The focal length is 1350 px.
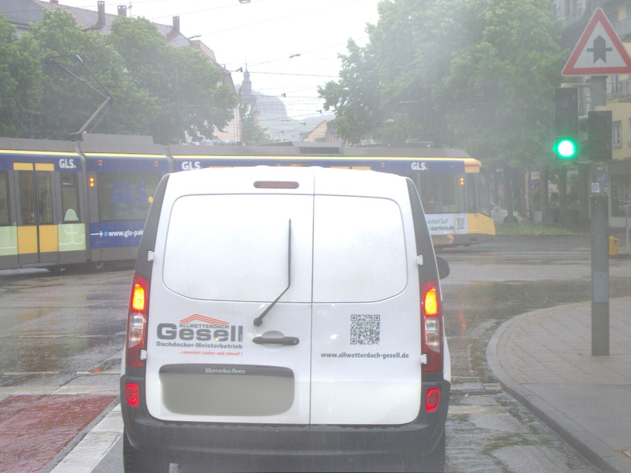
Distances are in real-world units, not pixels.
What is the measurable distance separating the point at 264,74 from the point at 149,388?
5.55 feet

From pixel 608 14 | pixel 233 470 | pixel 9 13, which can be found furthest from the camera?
pixel 9 13

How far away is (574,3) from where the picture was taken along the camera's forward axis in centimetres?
1199

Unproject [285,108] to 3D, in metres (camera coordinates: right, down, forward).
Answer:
(-0.15, -0.65, 6.85)

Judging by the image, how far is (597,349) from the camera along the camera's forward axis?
15.1 metres

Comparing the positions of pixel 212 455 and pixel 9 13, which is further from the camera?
pixel 9 13

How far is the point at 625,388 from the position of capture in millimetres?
12029

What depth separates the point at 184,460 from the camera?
6.78 m

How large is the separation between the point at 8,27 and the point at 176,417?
7526 centimetres

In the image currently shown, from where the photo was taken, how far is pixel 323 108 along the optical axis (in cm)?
685

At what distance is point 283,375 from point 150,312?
29.9 inches

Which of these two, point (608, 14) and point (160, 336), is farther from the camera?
point (608, 14)

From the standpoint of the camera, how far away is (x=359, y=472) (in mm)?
6827

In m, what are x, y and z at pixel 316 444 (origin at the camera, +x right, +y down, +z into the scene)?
(0.01, 1.03, 6.76)

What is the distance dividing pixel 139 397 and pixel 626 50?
9.24 meters

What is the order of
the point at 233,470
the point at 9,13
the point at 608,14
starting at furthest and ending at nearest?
the point at 9,13 → the point at 608,14 → the point at 233,470

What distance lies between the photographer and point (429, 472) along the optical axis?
6.87 metres

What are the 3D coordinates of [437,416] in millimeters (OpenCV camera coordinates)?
(619, 906, 6829)

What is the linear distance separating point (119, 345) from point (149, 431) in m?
0.46

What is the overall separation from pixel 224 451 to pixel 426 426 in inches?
40.5

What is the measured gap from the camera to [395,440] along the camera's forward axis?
6.75 meters

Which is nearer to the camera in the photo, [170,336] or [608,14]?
[170,336]

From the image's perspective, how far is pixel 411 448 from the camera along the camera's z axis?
679 centimetres
